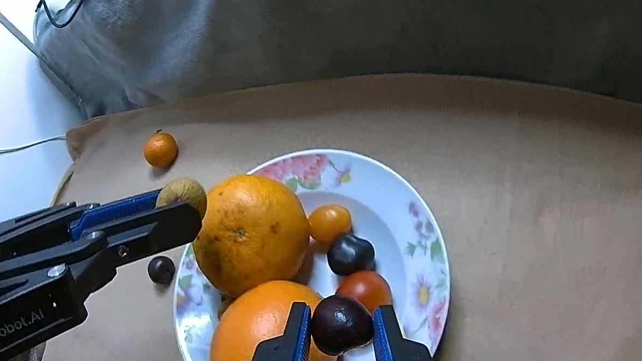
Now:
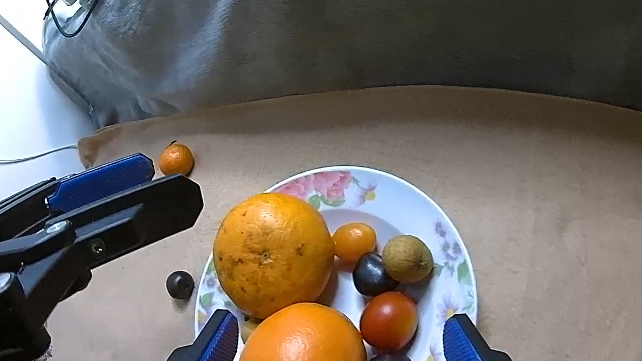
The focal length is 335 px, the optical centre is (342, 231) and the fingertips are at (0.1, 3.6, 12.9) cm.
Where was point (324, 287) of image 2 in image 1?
[299, 266]
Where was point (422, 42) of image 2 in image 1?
[403, 31]
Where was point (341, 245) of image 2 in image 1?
[316, 226]
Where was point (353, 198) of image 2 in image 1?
[329, 180]
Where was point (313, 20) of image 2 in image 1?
[296, 11]
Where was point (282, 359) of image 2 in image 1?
[253, 333]
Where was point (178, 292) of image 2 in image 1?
[159, 277]
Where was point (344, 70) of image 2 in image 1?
[326, 59]
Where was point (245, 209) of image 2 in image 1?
[222, 189]
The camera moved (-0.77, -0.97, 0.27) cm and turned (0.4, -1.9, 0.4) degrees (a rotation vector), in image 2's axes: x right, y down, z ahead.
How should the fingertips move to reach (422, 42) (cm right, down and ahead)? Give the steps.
In image 1: (403, 31)
Lens distortion: too large to triangulate
Depth by eye ~ 19.1 cm
Right of the camera ~ 5.3 cm
Down from the camera ~ -12.5 cm
Offset = (right, down, depth) - fingertips = (5.3, -12.5, 19.1) - (0.1, 3.6, 12.9) = (5.2, -16.1, 6.2) cm
Would closing now pinch that exact spot? no
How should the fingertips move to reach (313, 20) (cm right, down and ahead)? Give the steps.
In image 1: (296, 11)
Lens distortion: too large to triangulate
Depth by eye ~ 18.7 cm
Right of the camera ~ -1.8 cm
Down from the camera ~ -13.8 cm
Offset = (right, down, depth) - fingertips = (-1.8, -13.8, 18.7) - (0.1, 3.6, 12.9) = (-1.9, -17.4, 5.8) cm
Would closing now pinch that exact spot? no
